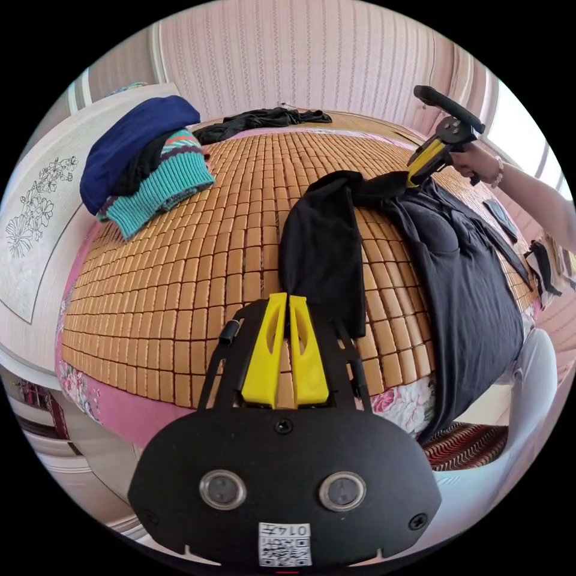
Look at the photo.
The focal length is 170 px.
Prompt: How far does the point at (318, 296) lie from the point of view of this shot? Report lengths in cm. Tell me briefly.
Response: I'd estimate 22 cm.

Prompt: How far does the camera sit from the point at (416, 223)? Report lengths in cm. Tell me briefly.
Response: Looks like 26 cm.

Prompt: Need depth of the point at (192, 209) from the camera. Report lengths in cm. Tell me briefly.
Response: Depth: 32 cm.

Prompt: Find the distance between the point at (295, 186) and the camera. Report lengths in cm. Tell me briefly.
Response: Close to 33 cm.

Prompt: Depth to the point at (351, 218), please. Report lengths in cm. Tell me briefly.
Response: That's 26 cm.

